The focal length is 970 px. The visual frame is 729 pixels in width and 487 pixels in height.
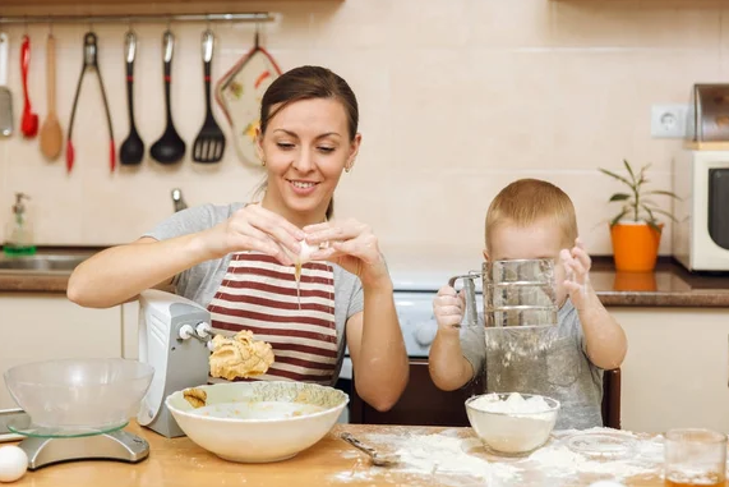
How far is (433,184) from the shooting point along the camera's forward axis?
2849 mm

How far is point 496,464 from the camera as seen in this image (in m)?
1.28

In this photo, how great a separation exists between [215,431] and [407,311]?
1077 millimetres

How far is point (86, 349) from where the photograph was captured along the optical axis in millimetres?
2396

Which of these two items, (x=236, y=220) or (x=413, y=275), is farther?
(x=413, y=275)

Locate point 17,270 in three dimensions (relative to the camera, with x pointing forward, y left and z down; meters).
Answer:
(2.54, 0.91, 0.07)

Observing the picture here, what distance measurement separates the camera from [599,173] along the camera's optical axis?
2785mm

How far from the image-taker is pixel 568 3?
2.76 m

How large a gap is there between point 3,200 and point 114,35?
0.61m

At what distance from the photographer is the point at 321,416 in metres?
1.27

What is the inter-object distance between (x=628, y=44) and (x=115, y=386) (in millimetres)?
1988

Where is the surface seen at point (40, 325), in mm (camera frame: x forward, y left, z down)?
(2396, 803, 202)

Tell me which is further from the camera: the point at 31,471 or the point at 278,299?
the point at 278,299

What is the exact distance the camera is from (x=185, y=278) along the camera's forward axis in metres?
1.85

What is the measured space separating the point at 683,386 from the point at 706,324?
0.16 metres

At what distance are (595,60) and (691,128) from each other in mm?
337

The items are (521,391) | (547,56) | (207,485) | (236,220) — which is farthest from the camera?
(547,56)

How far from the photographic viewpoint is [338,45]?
9.31 feet

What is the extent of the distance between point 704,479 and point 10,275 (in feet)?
5.96

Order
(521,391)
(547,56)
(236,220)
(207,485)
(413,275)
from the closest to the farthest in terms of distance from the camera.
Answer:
(207,485), (236,220), (521,391), (413,275), (547,56)

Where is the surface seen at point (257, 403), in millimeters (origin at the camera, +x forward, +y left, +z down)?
(1458, 162, 240)

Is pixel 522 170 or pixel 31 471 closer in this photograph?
pixel 31 471

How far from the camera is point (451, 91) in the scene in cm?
283
